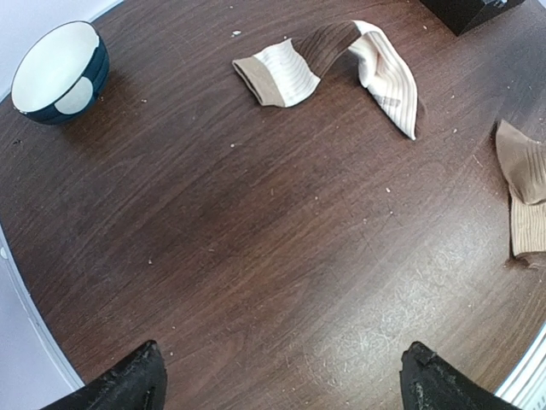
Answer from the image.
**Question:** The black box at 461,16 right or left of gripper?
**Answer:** right

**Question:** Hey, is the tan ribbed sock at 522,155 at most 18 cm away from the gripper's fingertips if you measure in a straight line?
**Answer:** no

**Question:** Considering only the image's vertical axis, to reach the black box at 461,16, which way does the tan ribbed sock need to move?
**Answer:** up

